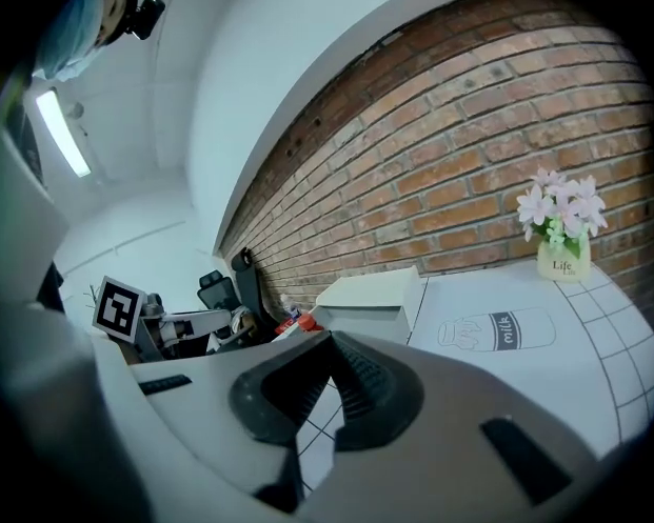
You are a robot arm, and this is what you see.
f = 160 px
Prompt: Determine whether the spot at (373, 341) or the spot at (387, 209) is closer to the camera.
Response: The spot at (373, 341) is the nearer one.

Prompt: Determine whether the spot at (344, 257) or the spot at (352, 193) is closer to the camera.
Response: The spot at (352, 193) is the nearer one.

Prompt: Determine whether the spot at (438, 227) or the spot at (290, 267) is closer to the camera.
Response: The spot at (438, 227) is the nearer one.

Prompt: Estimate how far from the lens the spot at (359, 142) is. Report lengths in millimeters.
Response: I'd estimate 407 millimetres.

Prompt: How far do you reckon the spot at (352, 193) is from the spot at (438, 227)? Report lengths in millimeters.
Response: Straight line: 286 millimetres.

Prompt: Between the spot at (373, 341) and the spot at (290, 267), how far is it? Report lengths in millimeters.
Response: Estimated: 896 millimetres.

